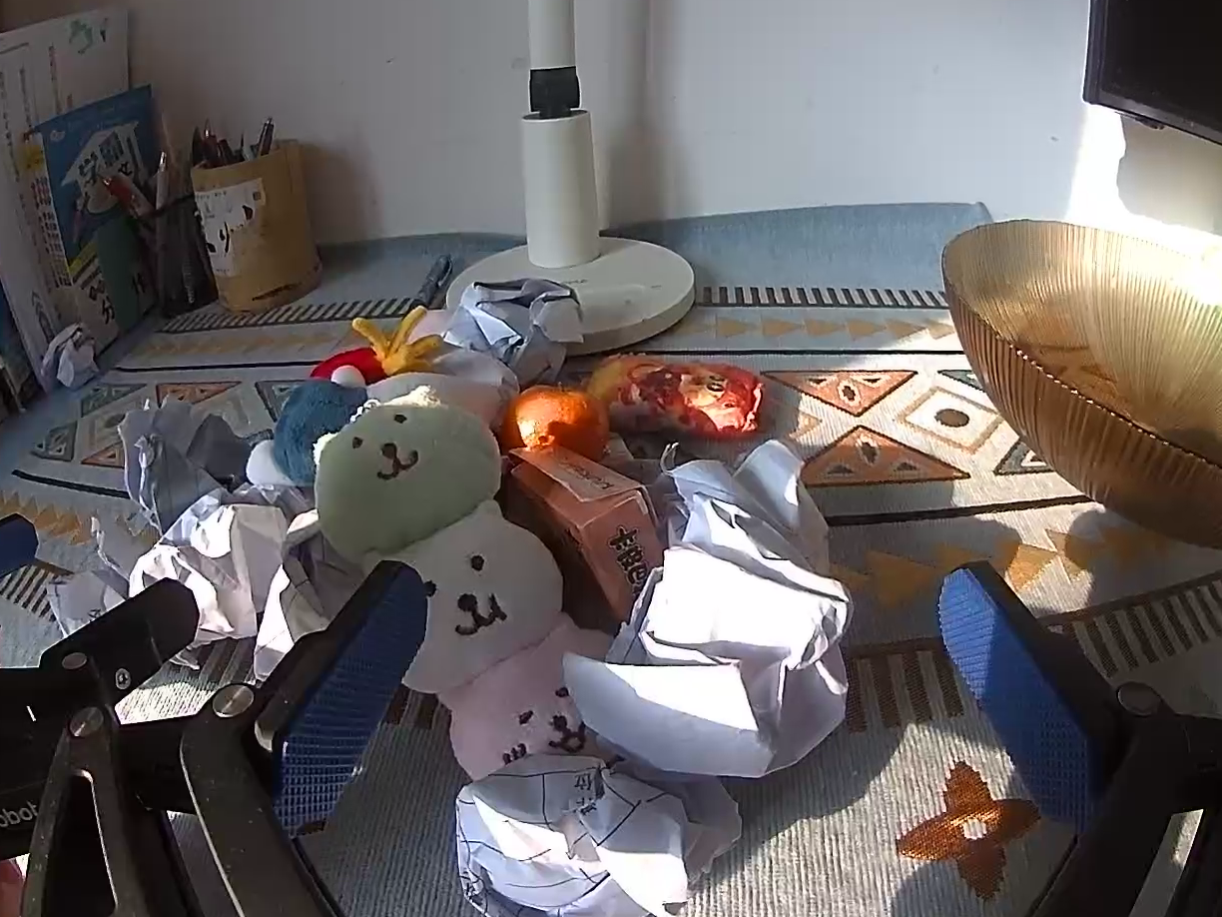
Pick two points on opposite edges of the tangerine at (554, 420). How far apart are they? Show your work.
Real size ≈ 3.7 cm
Endpoints: (505, 413), (609, 428)
Size in the image = √((609 - 505)² + (428 - 413)²) = 105 px
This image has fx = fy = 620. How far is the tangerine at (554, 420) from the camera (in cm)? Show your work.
Depth = focal length × real size / size in the image = 620 × 3.7 / 105 = 21.8 cm
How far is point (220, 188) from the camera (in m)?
0.338
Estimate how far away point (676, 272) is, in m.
0.387
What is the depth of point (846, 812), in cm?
13.1
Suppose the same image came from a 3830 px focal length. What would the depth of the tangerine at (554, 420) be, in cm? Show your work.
Depth = focal length × real size / size in the image = 3830 × 3.7 / 105 = 135.0 cm
